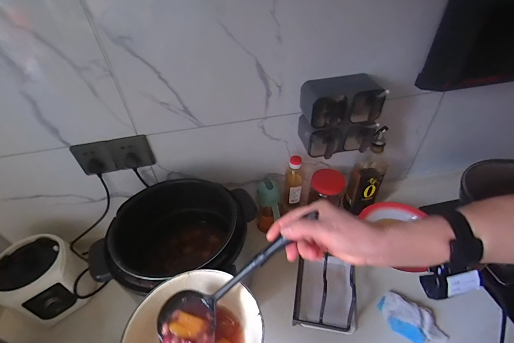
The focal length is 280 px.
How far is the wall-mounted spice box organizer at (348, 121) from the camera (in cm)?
68.0
